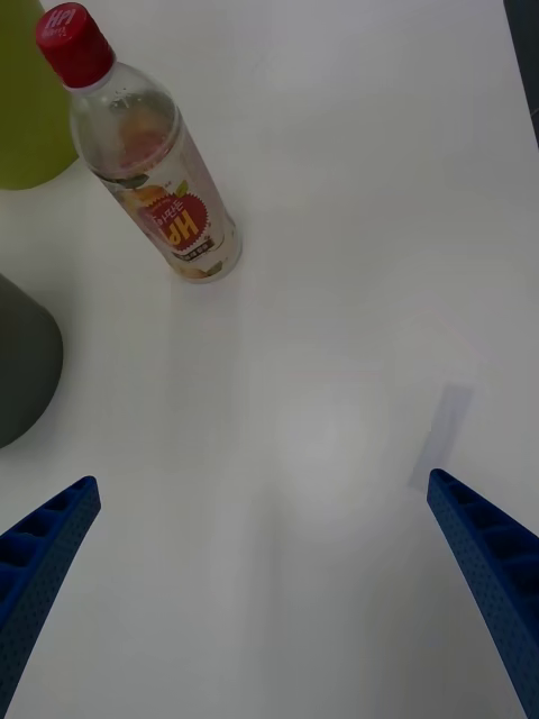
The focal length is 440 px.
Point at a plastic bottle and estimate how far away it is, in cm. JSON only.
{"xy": [149, 158], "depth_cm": 26.3}
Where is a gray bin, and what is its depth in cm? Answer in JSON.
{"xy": [24, 360], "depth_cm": 35.2}
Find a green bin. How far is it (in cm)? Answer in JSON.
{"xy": [26, 108], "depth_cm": 40.5}
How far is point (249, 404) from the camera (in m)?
0.353
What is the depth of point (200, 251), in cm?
35.4
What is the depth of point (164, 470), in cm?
35.3
